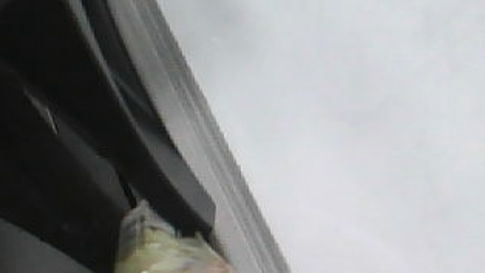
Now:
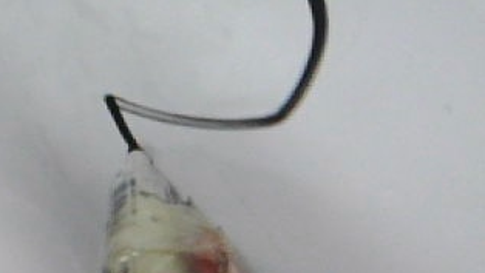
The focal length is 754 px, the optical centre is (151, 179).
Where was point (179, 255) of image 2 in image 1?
moved
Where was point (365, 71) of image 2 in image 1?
out of view
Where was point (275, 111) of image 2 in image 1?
out of view
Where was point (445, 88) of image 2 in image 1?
out of view
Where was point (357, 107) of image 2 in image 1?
out of view
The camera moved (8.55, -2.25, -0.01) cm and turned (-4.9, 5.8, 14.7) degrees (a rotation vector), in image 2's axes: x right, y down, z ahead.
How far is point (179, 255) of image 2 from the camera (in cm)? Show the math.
Match in image 1: it moved, so can't triangulate
Depth ≈ 12.9 cm
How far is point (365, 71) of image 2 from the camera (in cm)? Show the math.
Match in image 1: out of view, so can't triangulate
Depth ≈ 17.3 cm
